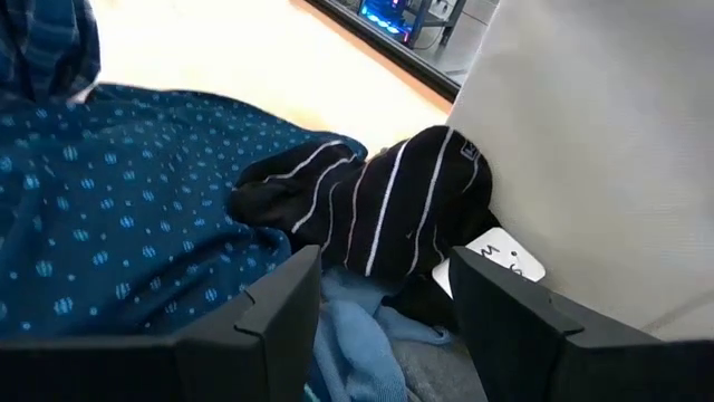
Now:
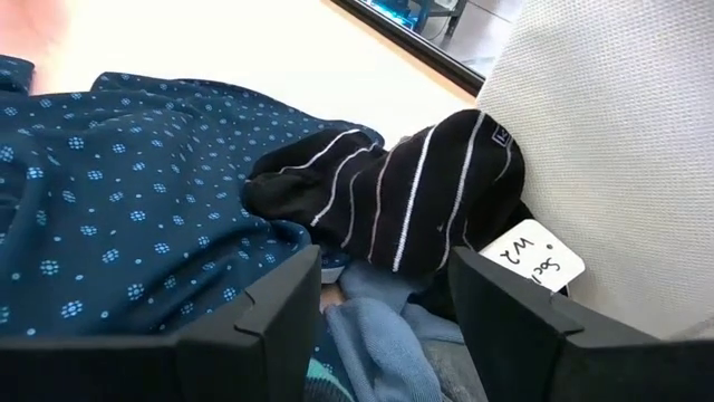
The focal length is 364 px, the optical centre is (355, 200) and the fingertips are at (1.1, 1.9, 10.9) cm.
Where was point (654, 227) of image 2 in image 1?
[608, 236]
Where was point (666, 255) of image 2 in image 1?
[619, 261]
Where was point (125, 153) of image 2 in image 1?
[116, 163]
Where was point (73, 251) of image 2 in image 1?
[66, 254]
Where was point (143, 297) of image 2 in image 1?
[129, 296]
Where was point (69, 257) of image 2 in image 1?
[62, 259]
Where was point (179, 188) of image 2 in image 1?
[166, 196]
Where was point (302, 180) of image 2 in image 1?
[286, 189]
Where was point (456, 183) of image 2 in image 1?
[425, 194]
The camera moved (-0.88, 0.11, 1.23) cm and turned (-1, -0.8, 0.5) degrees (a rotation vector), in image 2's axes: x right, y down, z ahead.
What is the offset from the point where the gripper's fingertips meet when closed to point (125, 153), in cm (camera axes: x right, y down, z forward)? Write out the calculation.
Same point in image 1: (116, 163)
Lens distortion: small
With the camera's turn undone = (116, 163) rotated by (1, 0.8, -0.5) degrees = (122, 159)
Parallax in y = 159 − 153 = 6 px, too small to triangulate
Depth ≈ 15.2 cm
Right of the camera = (x − centre x) × depth ÷ focal length = (125 − 355) × 15.2 ÷ 364 = -9.6 cm
Down from the camera = (y − centre y) × depth ÷ focal length = (153 − 200) × 15.2 ÷ 364 = -2.0 cm
Offset = (right, down, depth) − fingertips = (-9.6, -2.0, 15.2) − (1.1, 1.9, 10.9) = (-10.7, -3.9, 4.3) cm
Between the fingers? no
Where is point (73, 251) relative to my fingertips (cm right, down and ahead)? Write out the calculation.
Same point in image 1: (66, 254)
Lens distortion: small
With the camera's turn undone = (66, 254) rotated by (1, 0.8, -0.5) degrees = (75, 249)
Parallax in x = 75 − 73 = 2 px, too small to triangulate
Depth ≈ 11.1 cm
Right of the camera = (x − centre x) × depth ÷ focal length = (73 − 355) × 11.1 ÷ 364 = -8.6 cm
Down from the camera = (y − centre y) × depth ÷ focal length = (251 − 200) × 11.1 ÷ 364 = 1.6 cm
Offset = (right, down, depth) − fingertips = (-8.6, 1.6, 11.1) − (1.1, 1.9, 10.9) = (-9.7, -0.3, 0.2) cm
Between the fingers? no
